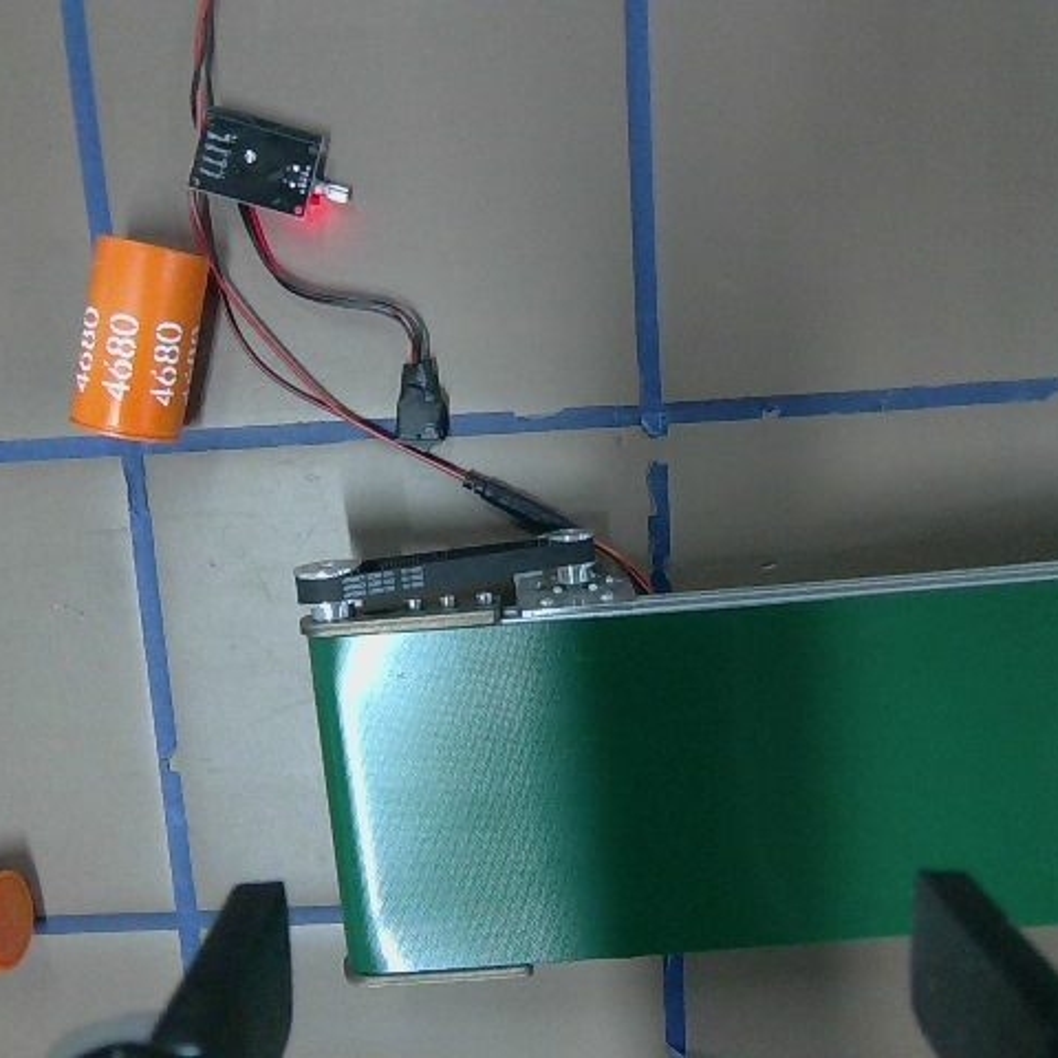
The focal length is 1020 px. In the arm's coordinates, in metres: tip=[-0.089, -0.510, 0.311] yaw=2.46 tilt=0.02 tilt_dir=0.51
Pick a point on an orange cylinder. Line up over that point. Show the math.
Orange cylinder: at (137, 351)
Going straight down, the gripper lands at: (553, 587)
Error right in the image ~ -0.169 m
Error up in the image ~ 0.100 m
Image right, in the arm's axes = (cos(yaw), sin(yaw)) = (cos(2.46), sin(2.46)) = (-0.777, 0.630)
Image up, in the arm's axes = (-sin(yaw), cos(yaw)) = (-0.630, -0.777)
Move = error right * image right + error up * image up = -0.169 * (-0.777, 0.630) + 0.100 * (-0.630, -0.777) = (0.068, -0.184) m
New position = tip + move = (-0.089, -0.510) + (0.068, -0.184) = (-0.021, -0.694) m
Distance to move = sqrt(0.068**2 + (-0.184)**2) = 0.196 m
Lined up before moving (within 0.02 m)? 0.196 >= 0.02, so no
